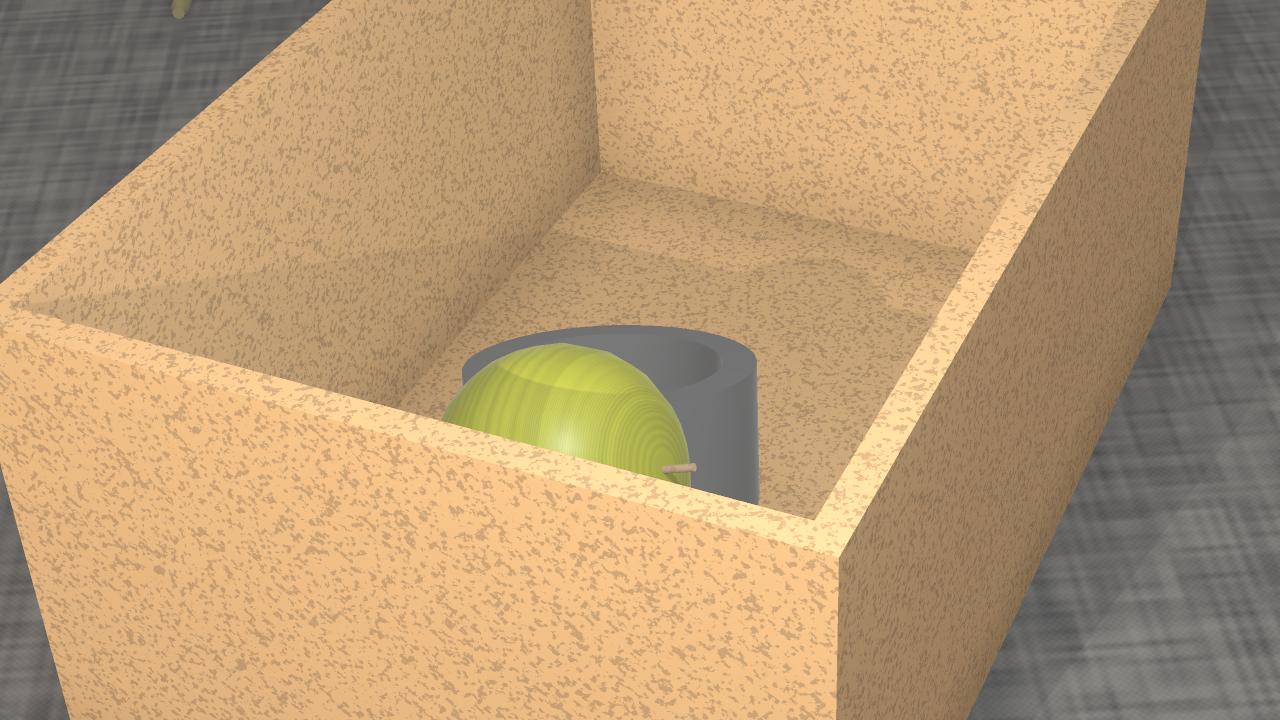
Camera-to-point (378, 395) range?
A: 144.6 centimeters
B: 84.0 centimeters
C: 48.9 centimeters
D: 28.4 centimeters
B
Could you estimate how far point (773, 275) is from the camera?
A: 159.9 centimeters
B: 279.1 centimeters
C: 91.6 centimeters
C
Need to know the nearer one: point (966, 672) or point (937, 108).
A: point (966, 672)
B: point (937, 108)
A
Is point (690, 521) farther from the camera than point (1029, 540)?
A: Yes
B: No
B
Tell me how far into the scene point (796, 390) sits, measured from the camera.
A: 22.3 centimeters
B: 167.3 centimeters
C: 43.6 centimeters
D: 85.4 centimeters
D
